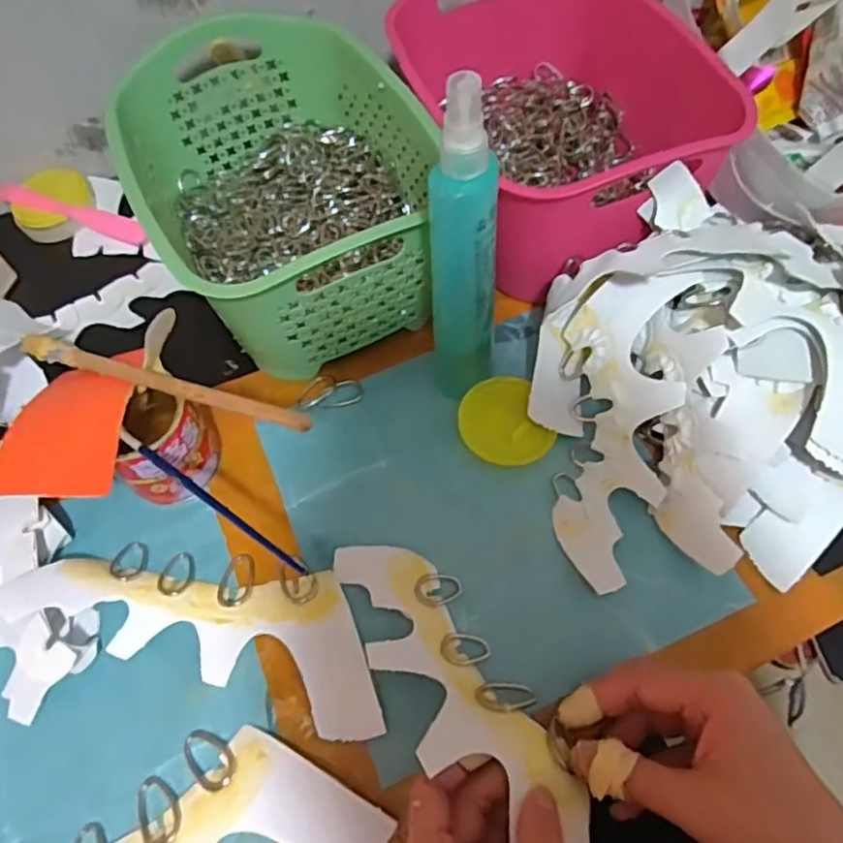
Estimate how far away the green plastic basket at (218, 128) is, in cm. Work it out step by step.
Endpoints: (276, 16), (278, 378)
Actual span ≈ 27.3 cm
Apparent span = √((278 - 276)² + (378 - 16)²) = 362 px
Focal length ≈ 620 px
Distance = focal length × actual span / apparent span = 620 × 27.3 / 362 = 46.8 cm
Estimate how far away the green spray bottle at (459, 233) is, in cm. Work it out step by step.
Endpoints: (463, 69), (463, 395)
Actual span ≈ 18.4 cm
Apparent span = 395 - 69 = 326 px
Distance = focal length × actual span / apparent span = 620 × 18.4 / 326 = 35.0 cm
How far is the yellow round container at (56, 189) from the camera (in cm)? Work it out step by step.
Endpoints: (9, 205), (94, 205)
Actual span ≈ 7.6 cm
Apparent span = 94 - 9 = 85 px
Distance = focal length × actual span / apparent span = 620 × 7.6 / 85 = 55.4 cm
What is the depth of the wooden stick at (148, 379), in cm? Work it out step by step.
Endpoints: (23, 342), (309, 428)
Actual span ≈ 17.0 cm
Apparent span = √((309 - 23)² + (428 - 342)²) = 299 px
Distance = focal length × actual span / apparent span = 620 × 17.0 / 299 = 35.3 cm
